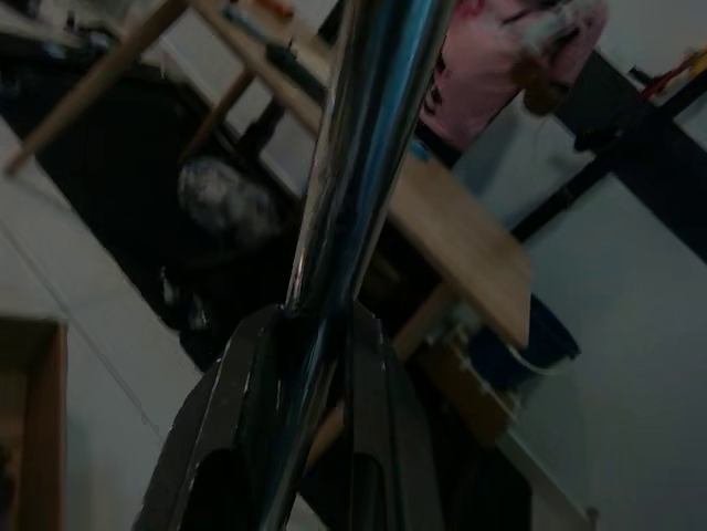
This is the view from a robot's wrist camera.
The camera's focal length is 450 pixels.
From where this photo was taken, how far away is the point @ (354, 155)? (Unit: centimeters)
7.6
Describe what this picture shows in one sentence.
A dark gripper holds a shiny metal tube in front of a wooden table in a dim, tilted view of a room, with someone in a pink top near the table.
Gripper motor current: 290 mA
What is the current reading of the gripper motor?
The gripper motor current is 290 mA.
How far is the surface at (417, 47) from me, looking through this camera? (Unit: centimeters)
6.8
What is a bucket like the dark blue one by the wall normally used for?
It is normally used for holding or carrying water or other materials.
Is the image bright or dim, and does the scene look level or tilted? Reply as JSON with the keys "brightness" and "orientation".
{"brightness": "dim", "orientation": "tilted"}
